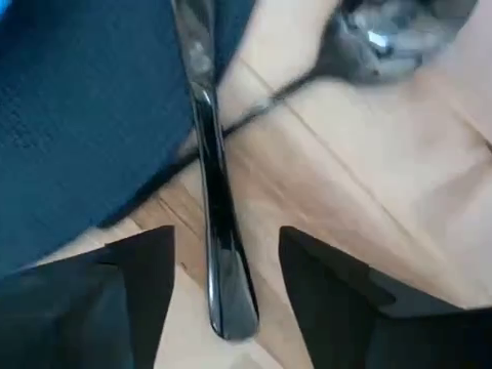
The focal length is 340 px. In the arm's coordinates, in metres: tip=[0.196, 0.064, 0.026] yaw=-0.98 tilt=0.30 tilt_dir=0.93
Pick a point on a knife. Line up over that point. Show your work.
Knife: pixel (211, 206)
Where the gripper would land: (231, 223)
Gap right in the picture ≈ -0.009 m
Gap up in the picture ≈ 0.007 m
Picture right, in the arm's axes = (cos(yaw), sin(yaw)) = (cos(-0.98), sin(-0.98)) = (0.557, -0.830)
Picture up, in the arm's axes = (-sin(yaw), cos(yaw)) = (0.830, 0.557)
Move = gap right × picture right + gap up × picture up = -0.009 × (0.557, -0.830) + 0.007 × (0.830, 0.557) = (0.001, 0.011) m
Goal = tip + move = (0.196, 0.064) + (0.001, 0.011) = (0.197, 0.075) m
Distance to move = √(0.001² + 0.011²) = 0.011 m
Lined up already (within 0.02 m)? 0.011 < 0.02, so yes
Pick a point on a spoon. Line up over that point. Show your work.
Spoon: pixel (385, 36)
Where the gripper would land: (231, 223)
Gap right in the picture ≈ 0.061 m
Gap up in the picture ≈ 0.077 m
Picture right, in the arm's axes = (cos(yaw), sin(yaw)) = (cos(-0.98), sin(-0.98)) = (0.557, -0.830)
Picture up, in the arm's axes = (-sin(yaw), cos(yaw)) = (0.830, 0.557)
Move = gap right × picture right + gap up × picture up = 0.061 × (0.557, -0.830) + 0.077 × (0.830, 0.557) = (0.098, -0.008) m
Goal = tip + move = (0.196, 0.064) + (0.098, -0.008) = (0.294, 0.056) m
Distance to move = √(0.098² + (-0.008)²) = 0.098 m
Lined up already (within 0.02 m)? 0.098 ≥ 0.02, so no
